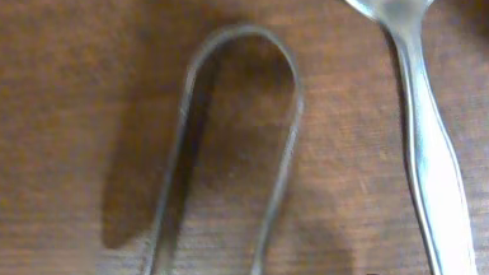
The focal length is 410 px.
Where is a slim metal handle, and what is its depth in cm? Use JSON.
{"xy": [436, 181], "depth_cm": 9.5}
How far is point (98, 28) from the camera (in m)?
0.10
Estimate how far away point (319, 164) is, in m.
0.10
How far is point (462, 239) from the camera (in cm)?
9.7
